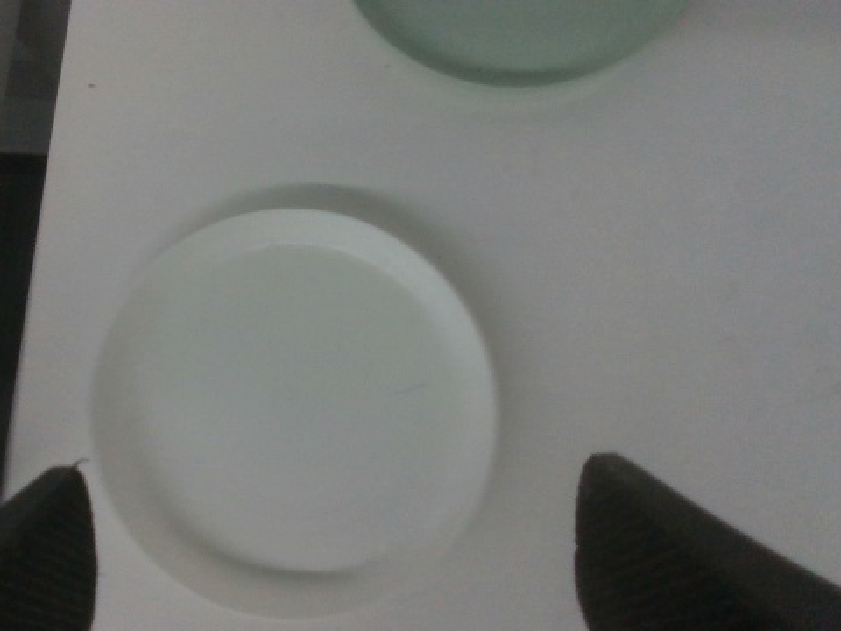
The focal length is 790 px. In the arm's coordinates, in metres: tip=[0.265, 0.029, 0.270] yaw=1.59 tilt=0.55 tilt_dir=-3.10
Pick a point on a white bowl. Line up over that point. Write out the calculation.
White bowl: pixel (296, 412)
Where the gripper would land: (333, 484)
Gap right in the image ≈ -0.015 m
Gap up in the image ≈ 0.033 m
Image right, in the arm's axes = (cos(yaw), sin(yaw)) = (cos(1.59), sin(1.59)) = (-0.019, 1.000)
Image up, in the arm's axes = (-sin(yaw), cos(yaw)) = (-1.000, -0.019)
Move = gap right × image right + gap up × image up = -0.015 × (-0.019, 1.000) + 0.033 × (-1.000, -0.019) = (-0.033, -0.016) m
New position = tip + move = (0.265, 0.029) + (-0.033, -0.016) = (0.232, 0.013) m
Distance to move = √((-0.033)² + (-0.016)²) = 0.037 m
Lined up before the move (within 0.02 m)? 0.037 ≥ 0.02, so no
